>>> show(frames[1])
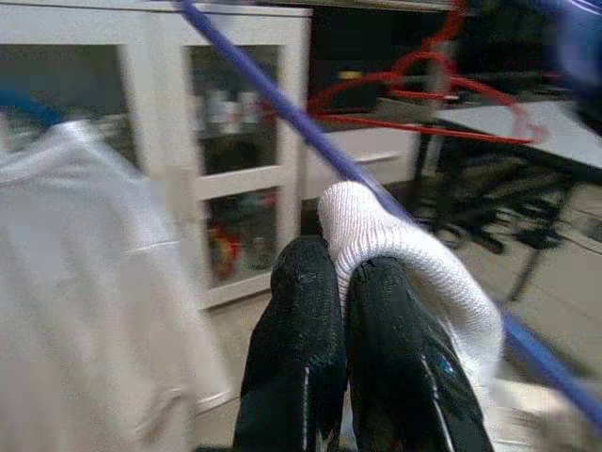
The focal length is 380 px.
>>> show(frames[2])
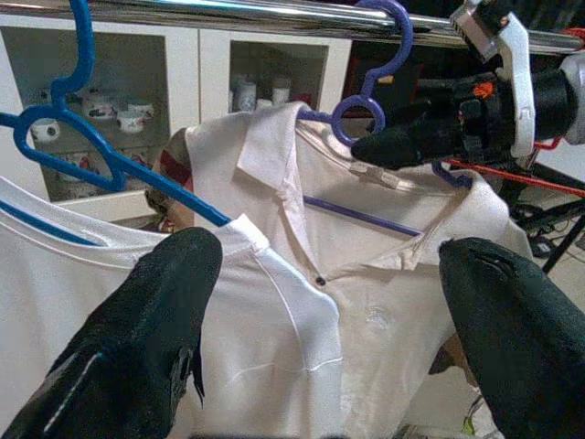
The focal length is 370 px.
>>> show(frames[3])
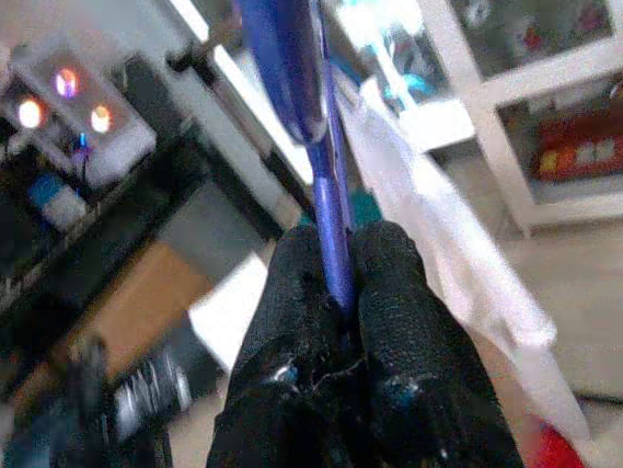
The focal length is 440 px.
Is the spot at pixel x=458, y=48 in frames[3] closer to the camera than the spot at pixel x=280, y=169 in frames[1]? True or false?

True

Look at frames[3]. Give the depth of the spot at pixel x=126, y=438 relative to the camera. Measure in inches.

Around 7 inches

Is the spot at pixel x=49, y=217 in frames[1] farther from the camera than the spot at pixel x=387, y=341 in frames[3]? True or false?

True

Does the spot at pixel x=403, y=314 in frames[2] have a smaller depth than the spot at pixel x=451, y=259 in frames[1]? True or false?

False

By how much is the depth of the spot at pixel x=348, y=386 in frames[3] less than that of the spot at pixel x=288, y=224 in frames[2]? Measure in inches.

12 inches

